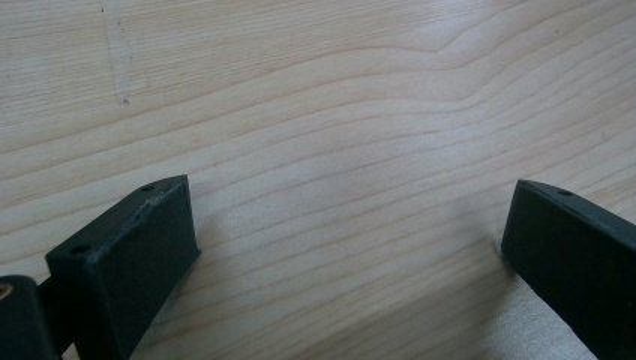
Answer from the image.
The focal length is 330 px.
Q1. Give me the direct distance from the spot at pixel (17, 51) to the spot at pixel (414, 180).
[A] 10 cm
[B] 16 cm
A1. B

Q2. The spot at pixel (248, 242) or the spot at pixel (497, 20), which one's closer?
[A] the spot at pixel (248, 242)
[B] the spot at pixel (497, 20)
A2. A

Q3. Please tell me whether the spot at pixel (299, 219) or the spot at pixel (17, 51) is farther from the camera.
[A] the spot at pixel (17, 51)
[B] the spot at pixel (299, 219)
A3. A

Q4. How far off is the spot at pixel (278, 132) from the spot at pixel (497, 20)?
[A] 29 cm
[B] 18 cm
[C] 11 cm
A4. C

